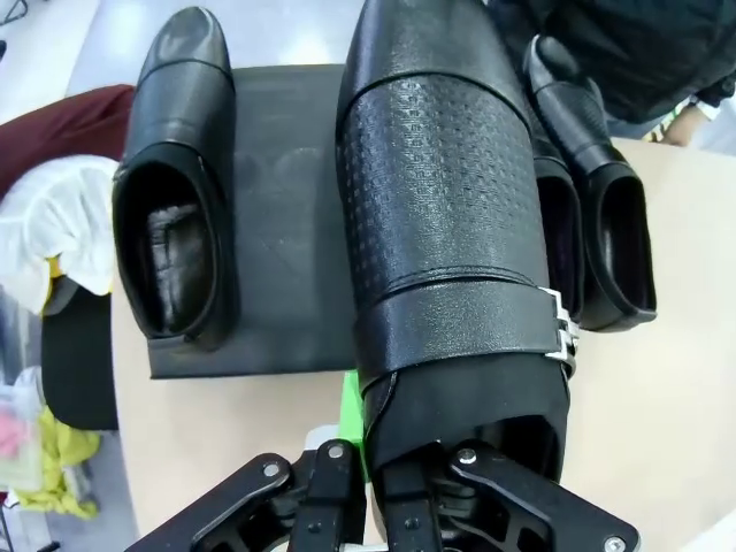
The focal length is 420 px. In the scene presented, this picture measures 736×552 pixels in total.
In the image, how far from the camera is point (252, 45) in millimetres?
1440

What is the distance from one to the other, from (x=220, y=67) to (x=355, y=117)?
20.2 cm

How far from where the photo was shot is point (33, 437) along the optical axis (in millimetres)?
904

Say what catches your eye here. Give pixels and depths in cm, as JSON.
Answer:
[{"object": "shoe", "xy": [449, 230], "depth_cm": 11.0}]

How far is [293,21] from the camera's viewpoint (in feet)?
4.887

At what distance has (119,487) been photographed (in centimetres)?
105.1

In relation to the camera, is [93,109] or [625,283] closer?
[625,283]

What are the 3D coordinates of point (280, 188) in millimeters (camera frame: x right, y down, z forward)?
(-69, -72, 311)

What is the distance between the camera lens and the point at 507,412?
96 millimetres

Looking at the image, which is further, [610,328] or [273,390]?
[273,390]

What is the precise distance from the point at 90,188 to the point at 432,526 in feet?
2.613

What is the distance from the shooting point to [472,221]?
0.365 feet

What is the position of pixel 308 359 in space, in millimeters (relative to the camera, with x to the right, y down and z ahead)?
(-47, 60, 317)

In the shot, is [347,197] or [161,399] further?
[161,399]

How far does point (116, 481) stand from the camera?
105.4 cm

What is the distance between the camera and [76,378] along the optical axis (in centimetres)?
77.8

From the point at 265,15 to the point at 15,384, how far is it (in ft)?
5.529

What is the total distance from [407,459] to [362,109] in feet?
0.344
